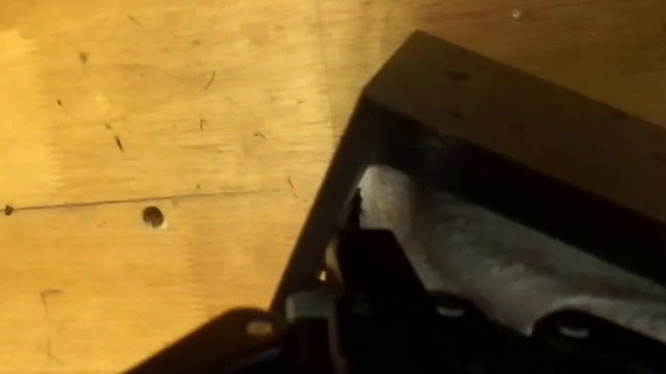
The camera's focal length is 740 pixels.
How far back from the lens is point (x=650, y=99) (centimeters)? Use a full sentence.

Measured from the camera, point (x=650, y=99) is 25.5 centimeters away.

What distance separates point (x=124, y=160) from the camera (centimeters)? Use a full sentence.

The depth of point (x=124, y=160) is 29.5 centimeters.

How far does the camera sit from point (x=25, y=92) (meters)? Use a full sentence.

Point (x=25, y=92) has a depth from the camera of 0.294 meters.

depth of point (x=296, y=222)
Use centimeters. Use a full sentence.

The camera sees point (x=296, y=222) at a depth of 28.9 centimeters.

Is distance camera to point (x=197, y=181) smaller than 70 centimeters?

yes

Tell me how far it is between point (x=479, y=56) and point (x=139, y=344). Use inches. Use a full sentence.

The distance of point (x=479, y=56) from point (x=139, y=344) is about 7.3 inches.

